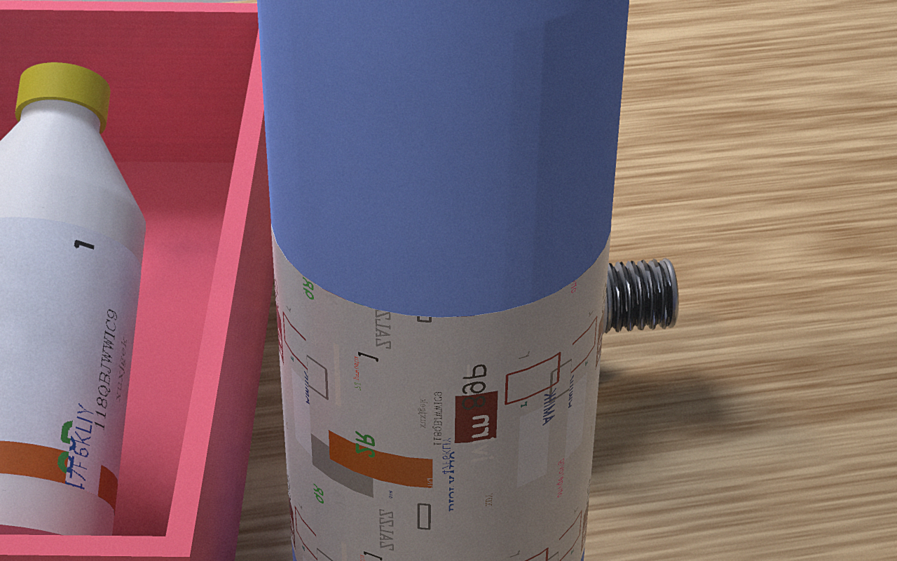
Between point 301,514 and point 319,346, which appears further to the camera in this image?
point 301,514

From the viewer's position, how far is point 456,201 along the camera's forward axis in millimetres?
401

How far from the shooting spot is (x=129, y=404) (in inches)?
24.52

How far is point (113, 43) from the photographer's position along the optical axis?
70.8 cm

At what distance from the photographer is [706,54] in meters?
0.823

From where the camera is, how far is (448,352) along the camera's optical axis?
42.8cm

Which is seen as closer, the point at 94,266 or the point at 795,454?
the point at 94,266

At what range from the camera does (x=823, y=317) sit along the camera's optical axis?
0.670 metres

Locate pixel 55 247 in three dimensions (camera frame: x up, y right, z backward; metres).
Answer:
(0.010, -0.120, -0.537)

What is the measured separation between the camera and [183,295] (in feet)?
2.204

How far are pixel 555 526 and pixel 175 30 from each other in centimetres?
30.9

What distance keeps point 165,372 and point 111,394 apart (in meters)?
0.099

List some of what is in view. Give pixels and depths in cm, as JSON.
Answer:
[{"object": "bottle", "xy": [64, 307], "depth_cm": 53.1}]

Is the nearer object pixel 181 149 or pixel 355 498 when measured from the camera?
pixel 355 498

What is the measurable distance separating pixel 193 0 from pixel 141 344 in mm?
2160

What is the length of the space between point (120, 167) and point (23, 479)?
256mm

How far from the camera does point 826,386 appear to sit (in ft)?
2.095

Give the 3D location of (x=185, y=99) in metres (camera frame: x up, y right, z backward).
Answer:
(0.074, -0.108, -0.724)
